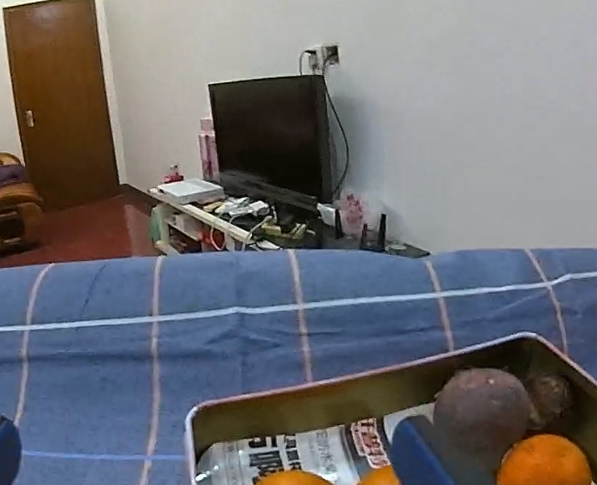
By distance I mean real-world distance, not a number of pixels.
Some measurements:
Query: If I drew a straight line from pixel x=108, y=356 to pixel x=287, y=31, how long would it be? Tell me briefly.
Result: The 3D distance between pixel x=108, y=356 and pixel x=287, y=31 comes to 1.75 m.
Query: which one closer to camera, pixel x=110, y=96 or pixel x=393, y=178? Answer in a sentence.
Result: Comparing how far pixel x=110, y=96 and pixel x=393, y=178 are from the camera, the nearer is pixel x=393, y=178.
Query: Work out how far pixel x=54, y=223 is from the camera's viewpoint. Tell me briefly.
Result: The distance between the lens and pixel x=54, y=223 is 3.45 m.
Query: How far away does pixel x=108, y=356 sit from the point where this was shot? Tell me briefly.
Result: The z-distance from the camera to pixel x=108, y=356 is 0.25 m.
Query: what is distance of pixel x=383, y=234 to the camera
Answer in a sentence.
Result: The estimated depth of pixel x=383, y=234 from the camera is 1.34 m.
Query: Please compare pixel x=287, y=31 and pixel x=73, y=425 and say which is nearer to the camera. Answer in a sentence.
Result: Between pixel x=287, y=31 and pixel x=73, y=425, the one that comes first in depth is pixel x=73, y=425.
